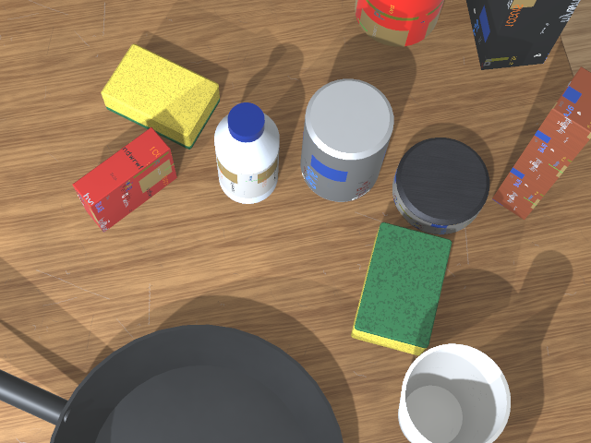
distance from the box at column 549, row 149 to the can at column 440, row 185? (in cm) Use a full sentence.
The vector from the box at column 549, row 149 to the can at column 440, row 185 has a length of 12.6 cm.
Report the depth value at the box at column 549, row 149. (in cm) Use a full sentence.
The distance between the camera and the box at column 549, row 149 comes out to 74.8 cm.
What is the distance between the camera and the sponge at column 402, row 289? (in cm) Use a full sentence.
The camera depth at the sponge at column 402, row 289 is 81.3 cm.
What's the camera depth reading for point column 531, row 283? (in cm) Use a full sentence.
From the viewpoint of this photo, point column 531, row 283 is 86.0 cm away.
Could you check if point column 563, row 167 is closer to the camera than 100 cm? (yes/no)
yes
